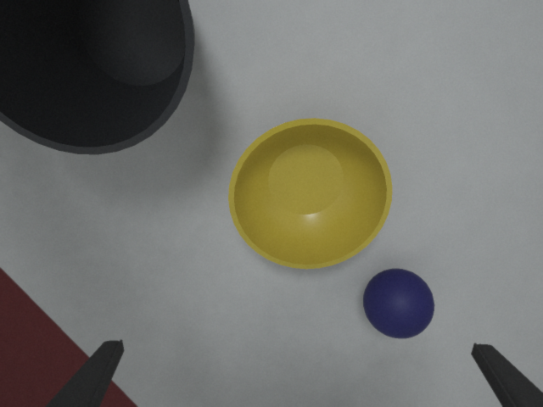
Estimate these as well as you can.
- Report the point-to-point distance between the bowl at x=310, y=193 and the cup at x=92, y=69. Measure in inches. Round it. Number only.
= 5
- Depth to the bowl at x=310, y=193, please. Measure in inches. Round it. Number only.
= 9
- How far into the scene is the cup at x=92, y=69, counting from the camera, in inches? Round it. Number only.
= 8
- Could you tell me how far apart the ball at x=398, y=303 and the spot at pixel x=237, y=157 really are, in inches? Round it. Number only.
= 5
